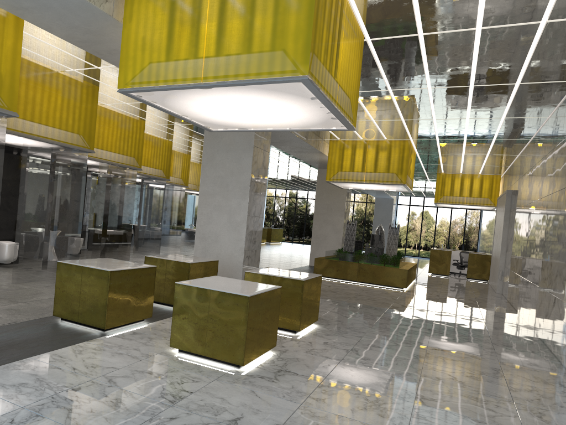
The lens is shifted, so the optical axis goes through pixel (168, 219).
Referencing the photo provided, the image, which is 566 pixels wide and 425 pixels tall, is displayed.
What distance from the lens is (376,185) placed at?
19630 mm

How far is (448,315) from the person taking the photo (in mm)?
13810

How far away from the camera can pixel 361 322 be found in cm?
1152

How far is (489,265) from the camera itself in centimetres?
2579

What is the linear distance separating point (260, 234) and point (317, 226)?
41.4 feet

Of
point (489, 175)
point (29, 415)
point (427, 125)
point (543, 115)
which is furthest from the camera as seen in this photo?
point (489, 175)

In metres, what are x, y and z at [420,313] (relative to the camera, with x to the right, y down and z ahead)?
(7.30, 2.71, 13.66)

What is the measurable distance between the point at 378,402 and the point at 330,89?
14.6ft

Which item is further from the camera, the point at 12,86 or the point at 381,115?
the point at 381,115

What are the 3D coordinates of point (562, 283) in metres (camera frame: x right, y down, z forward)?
(8.24, 1.32, 9.87)

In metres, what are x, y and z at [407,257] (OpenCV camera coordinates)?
(11.17, 1.77, 22.08)

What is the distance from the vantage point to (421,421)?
18.9ft

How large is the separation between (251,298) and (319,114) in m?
3.40

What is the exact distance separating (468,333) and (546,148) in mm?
6123

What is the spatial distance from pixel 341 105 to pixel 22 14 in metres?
5.53

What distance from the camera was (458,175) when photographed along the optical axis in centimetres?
2684

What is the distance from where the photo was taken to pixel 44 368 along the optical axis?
6.44 metres

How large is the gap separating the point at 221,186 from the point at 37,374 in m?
8.91

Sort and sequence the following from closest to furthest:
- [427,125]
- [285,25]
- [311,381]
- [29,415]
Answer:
[29,415] < [285,25] < [311,381] < [427,125]

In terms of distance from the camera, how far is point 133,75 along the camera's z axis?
745 centimetres

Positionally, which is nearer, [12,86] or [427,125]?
[12,86]

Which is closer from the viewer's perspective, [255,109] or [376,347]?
[255,109]

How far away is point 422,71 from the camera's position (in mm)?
10528
